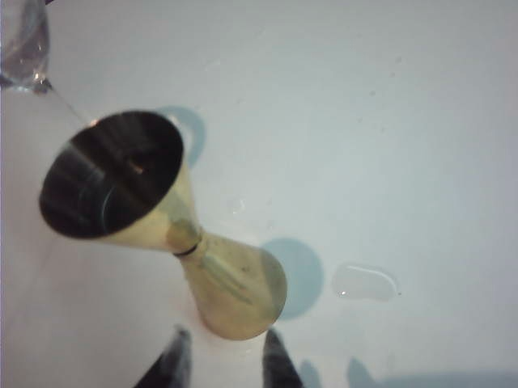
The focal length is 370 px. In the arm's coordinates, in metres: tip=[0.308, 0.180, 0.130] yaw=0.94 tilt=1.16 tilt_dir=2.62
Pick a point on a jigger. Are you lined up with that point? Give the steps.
Jigger: pixel (117, 186)
Spot straight below the gripper: (292, 386)
Offset right in the image: about -0.037 m
Offset up in the image: about 0.044 m
Image right, in the arm's axes = (cos(yaw), sin(yaw)) = (cos(0.94), sin(0.94)) = (0.590, 0.808)
Image up, in the arm's axes = (-sin(yaw), cos(yaw)) = (-0.808, 0.590)
Move = offset right * image right + offset up * image up = -0.037 * (0.590, 0.808) + 0.044 * (-0.808, 0.590) = (-0.057, -0.004) m
Goal = tip + move = (0.308, 0.180) + (-0.057, -0.004) = (0.251, 0.176) m
Distance to move = sqrt((-0.057)^2 + (-0.004)^2) = 0.057 m
Lined up (within 0.02 m)? 0.057 >= 0.02, so no
